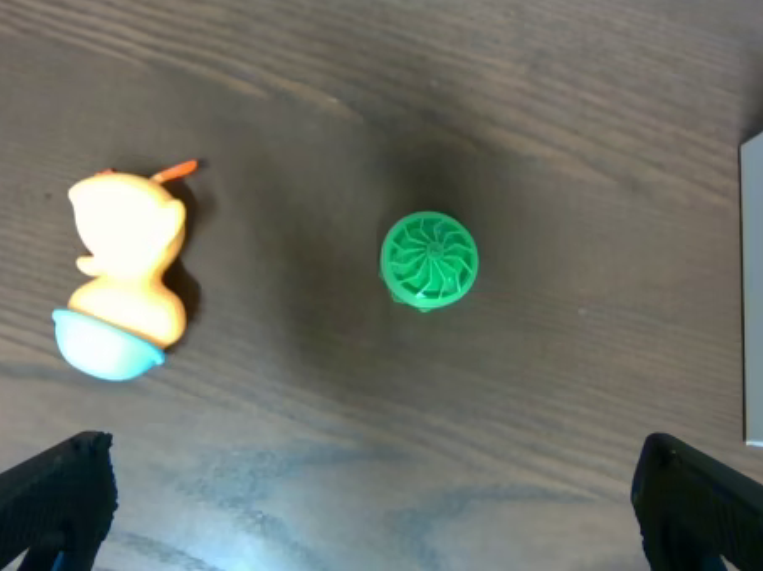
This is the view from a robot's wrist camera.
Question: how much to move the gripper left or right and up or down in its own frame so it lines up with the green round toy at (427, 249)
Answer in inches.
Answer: It's 1.3 inches to the right and 1.7 inches down in the gripper's frame.

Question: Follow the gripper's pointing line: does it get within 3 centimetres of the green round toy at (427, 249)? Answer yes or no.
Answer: No

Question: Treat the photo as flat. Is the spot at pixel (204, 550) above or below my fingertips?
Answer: In the photo, the spot at pixel (204, 550) is below the fingertips.

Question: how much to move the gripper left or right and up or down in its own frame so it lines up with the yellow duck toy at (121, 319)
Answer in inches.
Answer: The alignment correction needed for the yellow duck toy at (121, 319) in the gripper's own frame is 4.4 inches to the left and 2.3 inches down.

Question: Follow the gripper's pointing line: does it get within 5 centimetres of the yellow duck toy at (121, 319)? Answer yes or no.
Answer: No

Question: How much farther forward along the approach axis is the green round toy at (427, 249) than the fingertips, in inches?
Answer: 7.5 inches in the pointing direction.

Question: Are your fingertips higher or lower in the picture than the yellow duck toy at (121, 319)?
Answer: In the picture, the fingertips appear lower than the yellow duck toy at (121, 319).

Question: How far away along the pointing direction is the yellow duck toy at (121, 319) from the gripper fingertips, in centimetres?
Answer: Still 14.4 centimetres.

